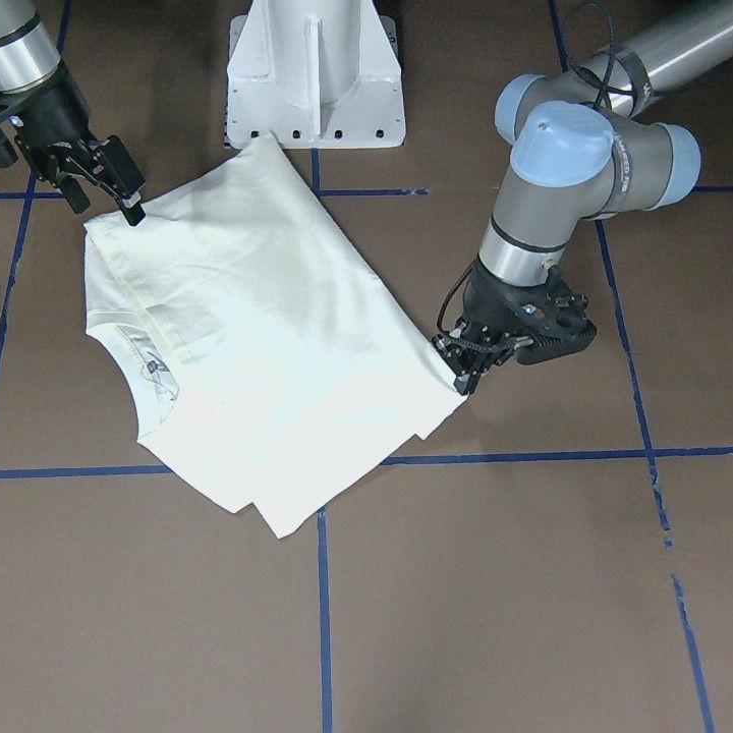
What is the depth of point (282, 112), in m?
1.042
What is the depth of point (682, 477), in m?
0.847
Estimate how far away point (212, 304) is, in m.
0.911
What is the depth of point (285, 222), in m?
0.955
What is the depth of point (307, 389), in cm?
86.2
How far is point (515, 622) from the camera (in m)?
0.767
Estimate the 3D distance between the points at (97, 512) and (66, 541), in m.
0.043
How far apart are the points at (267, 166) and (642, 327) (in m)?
0.556
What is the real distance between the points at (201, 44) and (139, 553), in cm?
79.5
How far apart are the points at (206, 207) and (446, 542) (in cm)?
54.4
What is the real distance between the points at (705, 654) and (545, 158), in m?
0.559
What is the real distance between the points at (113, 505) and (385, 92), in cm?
70.7
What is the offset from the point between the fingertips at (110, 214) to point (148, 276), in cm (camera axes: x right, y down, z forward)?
0.9, 5.6, 11.1
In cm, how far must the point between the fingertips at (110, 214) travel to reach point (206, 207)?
17.1
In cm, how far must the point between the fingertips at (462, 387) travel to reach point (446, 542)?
17.9
